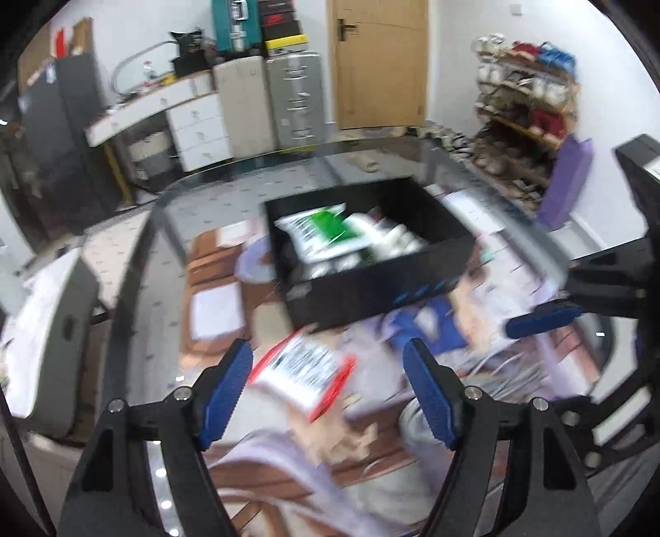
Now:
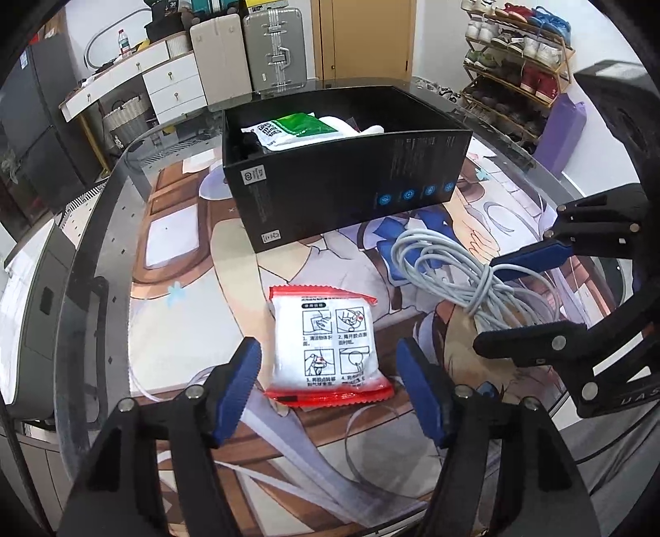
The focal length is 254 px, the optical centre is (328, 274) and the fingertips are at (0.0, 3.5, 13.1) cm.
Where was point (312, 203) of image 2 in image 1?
[344, 305]
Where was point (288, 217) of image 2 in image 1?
[325, 314]
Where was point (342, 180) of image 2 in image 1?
[368, 289]
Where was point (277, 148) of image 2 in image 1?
[315, 257]
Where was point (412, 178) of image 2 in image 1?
[424, 280]
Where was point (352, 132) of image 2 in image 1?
[377, 236]
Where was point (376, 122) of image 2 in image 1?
[396, 222]
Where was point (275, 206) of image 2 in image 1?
[316, 308]
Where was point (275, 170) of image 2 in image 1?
[317, 286]
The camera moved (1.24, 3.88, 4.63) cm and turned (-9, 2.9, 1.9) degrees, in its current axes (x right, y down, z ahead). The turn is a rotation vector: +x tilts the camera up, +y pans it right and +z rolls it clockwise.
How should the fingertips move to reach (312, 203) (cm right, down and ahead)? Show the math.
In image 1: (344, 305)
Lens distortion: small
Without the rotation = (344, 305) rotated by (9, -2.9, -1.9) degrees = (331, 265)
Disparity in y = 265 - 203 = 62 px
Pixels from centre = 265 - 274 = -9 px
Depth = (focal length * move down - pixels from centre * move ahead) / disparity = (254 * 3.88 - (-9) * 4.63) / 62 = (985.52 - (-41.67)) / 62 = 1027.19 / 62 = 16.6 cm
Right of the camera: about -1.1 cm
Down from the camera: about -4.8 cm
Offset = (right, down, depth) - fingertips = (-1.1, -4.8, 16.6) - (0.0, 3.5, 13.1) = (-1.1, -8.3, 3.5) cm
Would the fingertips close on that exact spot? no
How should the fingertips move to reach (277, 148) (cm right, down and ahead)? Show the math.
In image 1: (315, 257)
Lens distortion: too large to triangulate
Estimated depth: about 15.1 cm
Right of the camera: about -3.4 cm
Down from the camera: about -8.3 cm
Offset = (right, down, depth) - fingertips = (-3.4, -8.3, 15.1) - (0.0, 3.5, 13.1) = (-3.4, -11.8, 2.0) cm
Would the fingertips close on that exact spot? no
